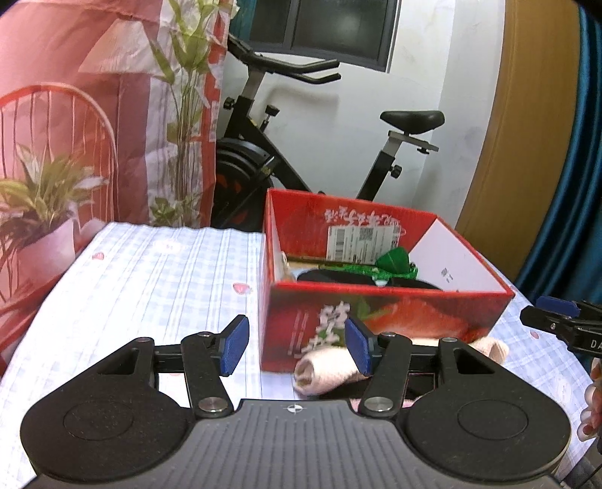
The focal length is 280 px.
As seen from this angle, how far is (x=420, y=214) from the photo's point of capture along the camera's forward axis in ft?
1.489

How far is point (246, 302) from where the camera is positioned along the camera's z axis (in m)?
0.383

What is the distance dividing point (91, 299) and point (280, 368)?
28.1 centimetres

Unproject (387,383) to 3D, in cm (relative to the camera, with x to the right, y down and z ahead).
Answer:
(2.5, 3.5, 6.8)

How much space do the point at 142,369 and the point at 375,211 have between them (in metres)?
0.426

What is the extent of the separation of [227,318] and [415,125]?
894 millimetres

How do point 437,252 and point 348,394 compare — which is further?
point 437,252

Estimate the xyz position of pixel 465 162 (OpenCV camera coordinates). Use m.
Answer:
(0.612, -0.334, 0.841)

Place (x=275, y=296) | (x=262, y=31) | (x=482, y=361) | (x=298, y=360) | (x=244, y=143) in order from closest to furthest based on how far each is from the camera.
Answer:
(x=482, y=361)
(x=275, y=296)
(x=298, y=360)
(x=244, y=143)
(x=262, y=31)

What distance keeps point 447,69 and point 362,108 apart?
479 millimetres

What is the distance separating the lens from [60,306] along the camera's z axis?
0.948 feet

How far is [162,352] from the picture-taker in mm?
87

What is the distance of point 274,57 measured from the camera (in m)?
1.103

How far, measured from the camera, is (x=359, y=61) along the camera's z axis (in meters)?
1.095

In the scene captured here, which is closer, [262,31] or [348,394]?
[348,394]

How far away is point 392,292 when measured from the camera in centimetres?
24.2

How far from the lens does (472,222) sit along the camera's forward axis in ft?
2.379

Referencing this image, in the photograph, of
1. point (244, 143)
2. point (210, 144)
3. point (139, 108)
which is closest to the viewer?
point (139, 108)

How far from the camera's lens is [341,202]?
432 millimetres

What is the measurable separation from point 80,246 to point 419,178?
1.370 metres

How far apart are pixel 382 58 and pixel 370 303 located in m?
1.351

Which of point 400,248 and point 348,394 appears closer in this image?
point 348,394

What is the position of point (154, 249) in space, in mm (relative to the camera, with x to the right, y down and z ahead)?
(-249, -9, 453)
